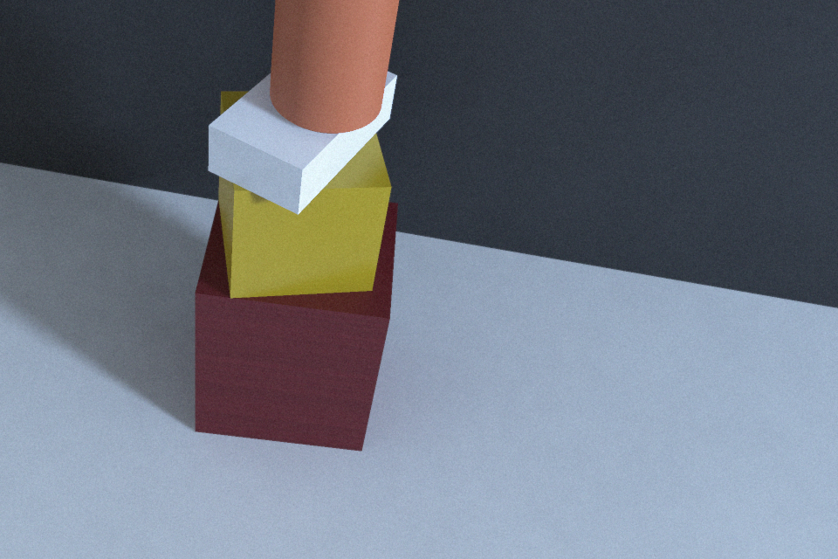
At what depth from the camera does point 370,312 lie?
35.9cm

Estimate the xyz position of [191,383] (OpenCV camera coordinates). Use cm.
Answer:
(-9.6, 4.4, 42.9)

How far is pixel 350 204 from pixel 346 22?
0.07m

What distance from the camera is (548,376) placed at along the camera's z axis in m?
0.46

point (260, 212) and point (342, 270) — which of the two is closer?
point (260, 212)

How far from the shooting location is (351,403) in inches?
15.58

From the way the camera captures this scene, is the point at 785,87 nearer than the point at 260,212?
No

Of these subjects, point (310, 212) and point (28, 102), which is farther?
point (28, 102)

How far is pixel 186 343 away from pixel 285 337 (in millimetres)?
92

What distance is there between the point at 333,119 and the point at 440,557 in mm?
181

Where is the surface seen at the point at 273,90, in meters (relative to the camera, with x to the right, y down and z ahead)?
(-0.045, -0.059, 0.313)

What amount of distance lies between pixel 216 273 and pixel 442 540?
13.7cm

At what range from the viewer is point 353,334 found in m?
0.36

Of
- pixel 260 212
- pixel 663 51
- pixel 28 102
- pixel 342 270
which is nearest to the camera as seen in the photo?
pixel 260 212

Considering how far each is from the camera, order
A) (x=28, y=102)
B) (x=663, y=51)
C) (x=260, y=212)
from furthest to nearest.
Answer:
1. (x=28, y=102)
2. (x=663, y=51)
3. (x=260, y=212)

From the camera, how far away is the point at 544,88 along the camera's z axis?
0.44 m

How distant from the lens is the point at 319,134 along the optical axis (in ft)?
1.03

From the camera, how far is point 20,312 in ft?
1.45

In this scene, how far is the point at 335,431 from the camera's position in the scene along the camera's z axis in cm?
41.0

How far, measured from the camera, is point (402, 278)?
0.49 metres

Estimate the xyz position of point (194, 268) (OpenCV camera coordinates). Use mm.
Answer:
(-105, -5, 474)

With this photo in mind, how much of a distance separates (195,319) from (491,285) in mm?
178

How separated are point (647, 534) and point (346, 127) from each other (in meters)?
0.22
